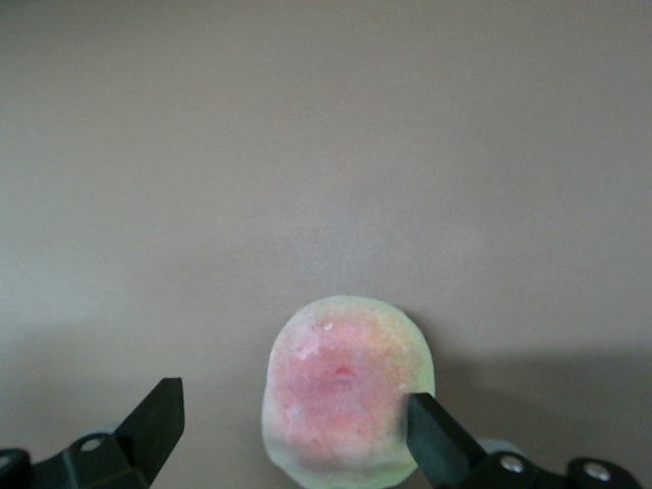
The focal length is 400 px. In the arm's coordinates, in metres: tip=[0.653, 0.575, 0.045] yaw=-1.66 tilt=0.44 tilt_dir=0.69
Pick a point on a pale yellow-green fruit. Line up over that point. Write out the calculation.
Pale yellow-green fruit: at (341, 392)
Where the gripper would land: (302, 389)
Error right in the image ~ 0.022 m
Error up in the image ~ 0.003 m
Image right, in the arm's axes = (cos(yaw), sin(yaw)) = (cos(-1.66), sin(-1.66)) = (-0.089, -0.996)
Image up, in the arm's axes = (-sin(yaw), cos(yaw)) = (0.996, -0.089)
Move = error right * image right + error up * image up = 0.022 * (-0.089, -0.996) + 0.003 * (0.996, -0.089) = (0.001, -0.022) m
Target = tip + move = (0.653, 0.575) + (0.001, -0.022) = (0.654, 0.553) m
Distance to move = sqrt(0.001**2 + (-0.022)**2) = 0.022 m
Already lined up (within 0.02 m)? 0.022 >= 0.02, so no
